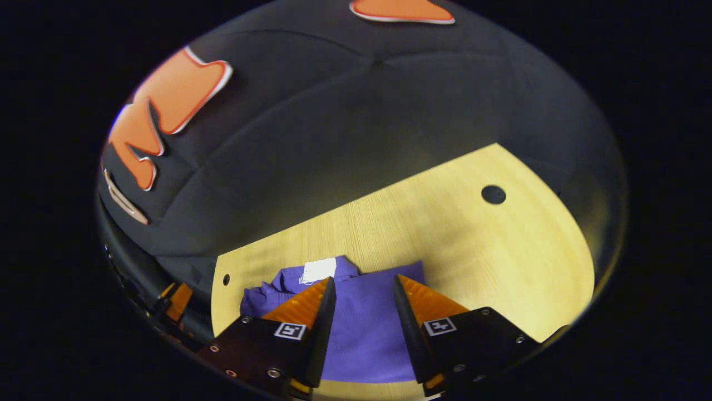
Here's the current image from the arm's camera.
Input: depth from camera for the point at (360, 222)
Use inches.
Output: 15.3 inches, roughly.
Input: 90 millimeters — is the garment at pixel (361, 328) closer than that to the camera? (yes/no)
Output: no
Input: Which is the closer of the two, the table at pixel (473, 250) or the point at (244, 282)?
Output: That's the table at pixel (473, 250).
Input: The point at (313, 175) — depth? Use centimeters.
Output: 31.5 centimeters from the camera.
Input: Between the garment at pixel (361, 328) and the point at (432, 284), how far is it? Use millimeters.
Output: roughly 143 millimeters
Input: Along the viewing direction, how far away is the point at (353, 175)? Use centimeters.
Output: Roughly 34.5 centimeters from the viewpoint.
